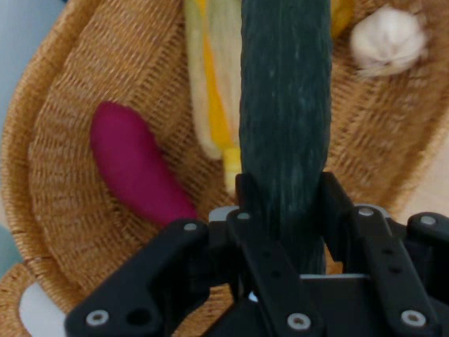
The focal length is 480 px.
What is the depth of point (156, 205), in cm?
34.5
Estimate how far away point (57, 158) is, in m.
0.358
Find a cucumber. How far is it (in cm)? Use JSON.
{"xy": [286, 40], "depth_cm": 16.9}
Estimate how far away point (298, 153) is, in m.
0.173
